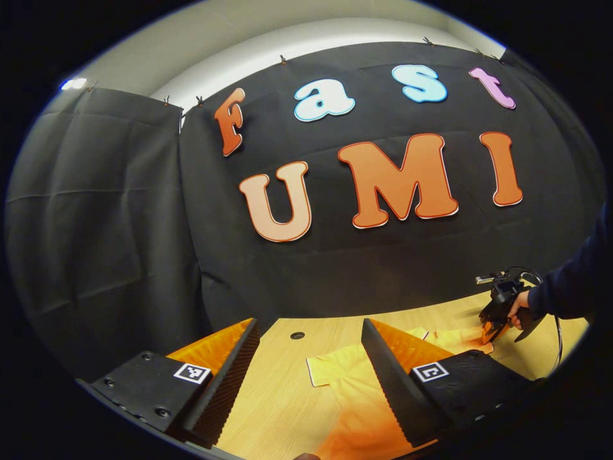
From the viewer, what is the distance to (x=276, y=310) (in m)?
0.894

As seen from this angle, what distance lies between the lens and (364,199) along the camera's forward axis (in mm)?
684

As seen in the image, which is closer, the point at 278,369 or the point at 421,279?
the point at 278,369

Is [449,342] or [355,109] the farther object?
[355,109]

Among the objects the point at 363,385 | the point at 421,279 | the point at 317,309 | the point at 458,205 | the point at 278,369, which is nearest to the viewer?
the point at 363,385

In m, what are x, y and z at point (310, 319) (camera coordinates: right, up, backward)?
(0.015, -0.455, -0.834)

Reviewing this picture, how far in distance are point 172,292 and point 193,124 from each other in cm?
96.9

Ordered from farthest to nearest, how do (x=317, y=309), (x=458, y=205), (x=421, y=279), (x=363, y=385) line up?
(x=317, y=309), (x=421, y=279), (x=458, y=205), (x=363, y=385)

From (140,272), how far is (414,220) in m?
1.107

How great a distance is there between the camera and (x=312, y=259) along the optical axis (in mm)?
790

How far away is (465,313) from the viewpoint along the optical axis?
50.8 cm

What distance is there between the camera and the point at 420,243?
656 mm

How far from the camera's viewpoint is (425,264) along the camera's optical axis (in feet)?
2.175

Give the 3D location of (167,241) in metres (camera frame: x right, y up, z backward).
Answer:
(-0.634, -0.053, -0.777)

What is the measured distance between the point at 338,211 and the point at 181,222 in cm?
74.2

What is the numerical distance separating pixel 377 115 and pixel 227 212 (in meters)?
0.767

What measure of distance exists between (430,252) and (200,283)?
1.037 metres

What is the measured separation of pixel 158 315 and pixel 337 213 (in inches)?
35.15

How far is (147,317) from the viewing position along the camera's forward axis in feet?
1.924

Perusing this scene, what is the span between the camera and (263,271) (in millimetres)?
874

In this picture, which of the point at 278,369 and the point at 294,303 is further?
the point at 294,303

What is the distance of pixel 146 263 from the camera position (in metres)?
0.669

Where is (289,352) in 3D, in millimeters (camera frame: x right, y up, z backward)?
(-60, -482, -588)
